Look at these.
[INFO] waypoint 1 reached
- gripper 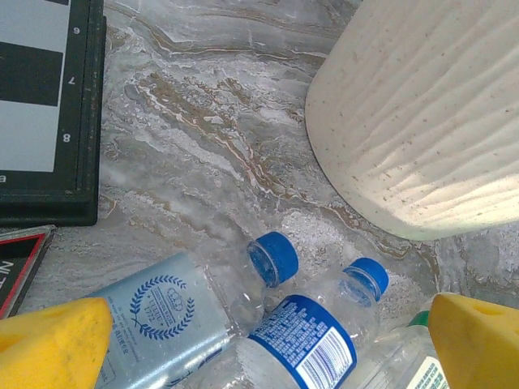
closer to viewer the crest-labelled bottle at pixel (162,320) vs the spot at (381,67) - the crest-labelled bottle at pixel (162,320)
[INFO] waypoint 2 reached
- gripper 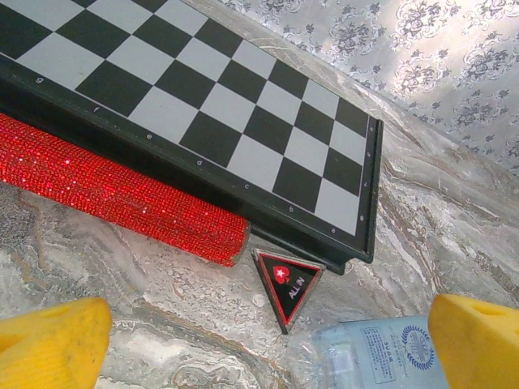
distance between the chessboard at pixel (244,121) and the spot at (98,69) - 11.7 cm
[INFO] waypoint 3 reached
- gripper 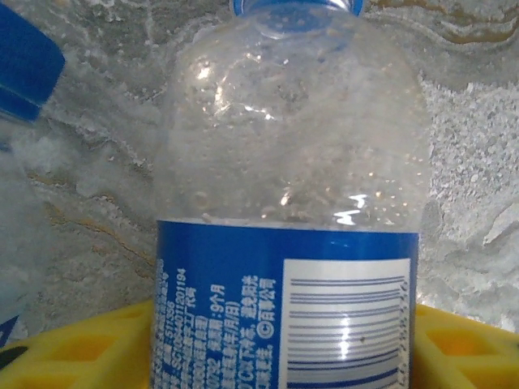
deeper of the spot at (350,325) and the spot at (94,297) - the spot at (94,297)
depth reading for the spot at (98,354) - 6.8 cm
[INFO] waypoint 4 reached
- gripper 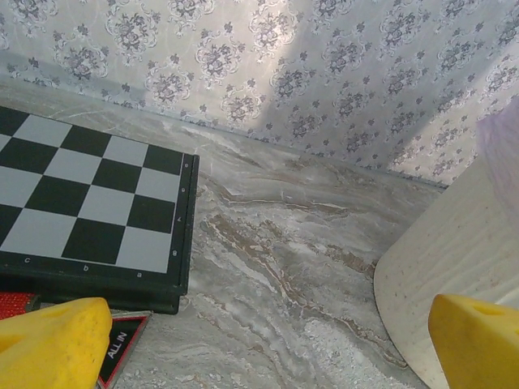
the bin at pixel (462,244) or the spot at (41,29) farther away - the spot at (41,29)
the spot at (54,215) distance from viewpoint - 26.2 cm
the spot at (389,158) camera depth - 64.3 cm
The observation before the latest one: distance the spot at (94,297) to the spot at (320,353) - 7.5 cm
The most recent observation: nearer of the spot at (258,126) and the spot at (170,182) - the spot at (170,182)
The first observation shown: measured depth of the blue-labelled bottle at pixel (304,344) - 16.5 cm
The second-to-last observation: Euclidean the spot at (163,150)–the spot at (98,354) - 5.6 cm
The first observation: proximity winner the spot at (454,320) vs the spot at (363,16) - the spot at (454,320)
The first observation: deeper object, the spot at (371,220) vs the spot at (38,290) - the spot at (371,220)
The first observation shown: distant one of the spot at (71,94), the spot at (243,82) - the spot at (243,82)
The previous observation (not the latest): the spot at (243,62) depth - 9.1 cm
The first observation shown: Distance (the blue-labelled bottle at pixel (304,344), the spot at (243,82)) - 22.7 cm
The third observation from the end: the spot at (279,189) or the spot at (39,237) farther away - the spot at (279,189)
